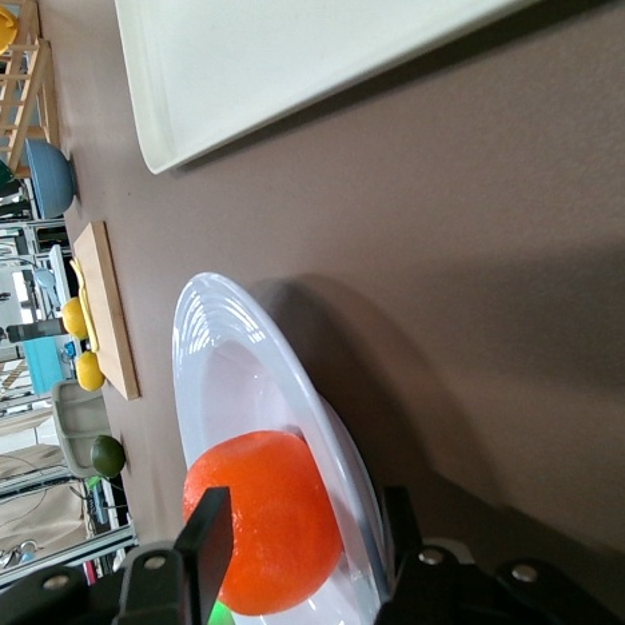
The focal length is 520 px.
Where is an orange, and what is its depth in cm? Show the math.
Pixel: (287, 544)
Endpoints: (228, 440), (298, 603)
Span in pixels = √((298 − 228)² + (603 − 440)²) = 177 px
Real span ≈ 6.7 cm
Depth = focal length × real span ÷ span in pixels = 520 × 6.7 ÷ 177 = 19.7 cm
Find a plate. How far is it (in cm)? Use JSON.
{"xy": [239, 379], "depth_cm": 26.2}
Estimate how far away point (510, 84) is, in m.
0.11
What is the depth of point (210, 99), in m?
0.26
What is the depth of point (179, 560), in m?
0.12
